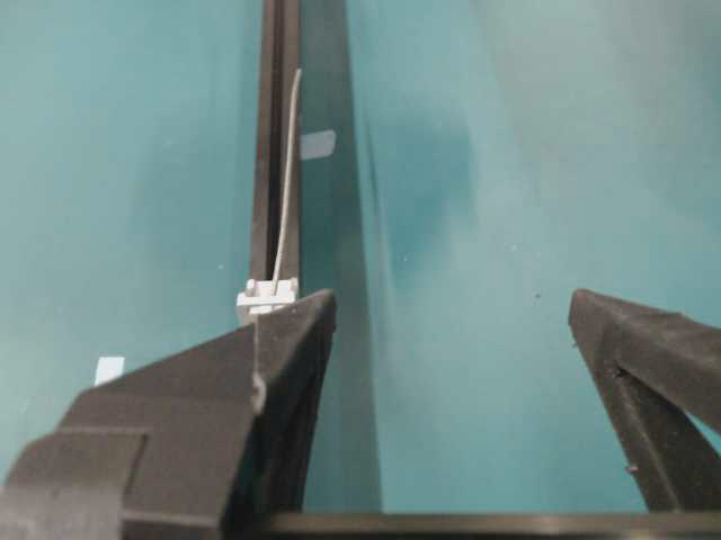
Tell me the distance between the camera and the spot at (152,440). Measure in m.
0.076 meters
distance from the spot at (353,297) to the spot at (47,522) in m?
0.254 meters
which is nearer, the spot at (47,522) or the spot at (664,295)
The spot at (47,522)
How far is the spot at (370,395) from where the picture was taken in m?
0.291 meters
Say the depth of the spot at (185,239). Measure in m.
0.338 meters
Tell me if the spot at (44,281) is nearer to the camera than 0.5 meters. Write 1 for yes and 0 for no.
1
